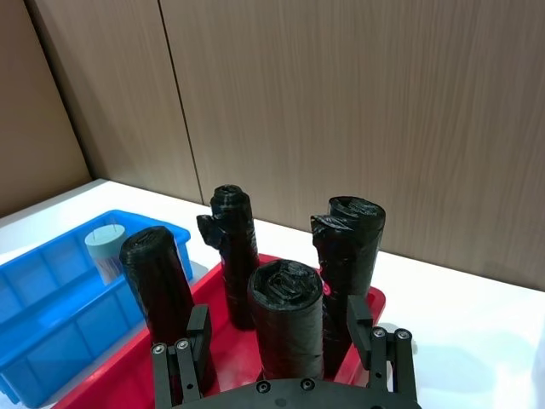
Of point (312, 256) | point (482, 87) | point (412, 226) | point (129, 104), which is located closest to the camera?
point (482, 87)

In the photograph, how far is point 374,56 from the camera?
37.7cm

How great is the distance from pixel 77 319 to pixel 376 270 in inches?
14.06

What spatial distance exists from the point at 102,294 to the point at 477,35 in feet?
1.484

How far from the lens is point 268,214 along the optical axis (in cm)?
58.6

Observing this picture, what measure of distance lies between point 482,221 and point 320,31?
11.58 inches

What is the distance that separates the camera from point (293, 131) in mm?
483

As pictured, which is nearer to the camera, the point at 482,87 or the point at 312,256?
the point at 482,87

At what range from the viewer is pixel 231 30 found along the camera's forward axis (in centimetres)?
47.0

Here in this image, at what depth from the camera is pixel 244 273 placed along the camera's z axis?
0.340m

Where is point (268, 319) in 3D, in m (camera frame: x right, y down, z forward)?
(-0.001, 0.063, 0.184)

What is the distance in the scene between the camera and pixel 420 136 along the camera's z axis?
0.386 metres

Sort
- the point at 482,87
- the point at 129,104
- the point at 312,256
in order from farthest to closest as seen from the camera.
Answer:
the point at 129,104
the point at 312,256
the point at 482,87

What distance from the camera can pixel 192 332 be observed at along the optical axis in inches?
5.70

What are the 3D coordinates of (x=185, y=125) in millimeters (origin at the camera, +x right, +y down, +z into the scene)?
(-155, -144, 609)

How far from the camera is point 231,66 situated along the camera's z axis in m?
0.496

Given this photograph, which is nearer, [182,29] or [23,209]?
[182,29]

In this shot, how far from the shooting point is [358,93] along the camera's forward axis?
0.406 meters

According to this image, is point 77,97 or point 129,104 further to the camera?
point 77,97

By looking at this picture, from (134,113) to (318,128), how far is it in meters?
0.415

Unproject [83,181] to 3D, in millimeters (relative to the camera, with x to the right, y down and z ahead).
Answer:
(-490, -60, 874)

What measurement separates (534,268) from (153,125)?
643 millimetres

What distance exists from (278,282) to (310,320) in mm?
29
